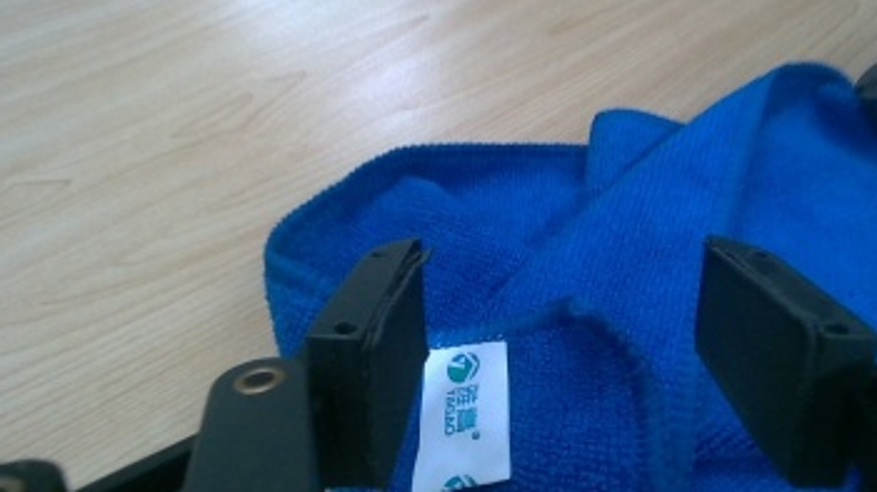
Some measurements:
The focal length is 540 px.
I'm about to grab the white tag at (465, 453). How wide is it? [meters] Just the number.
0.020
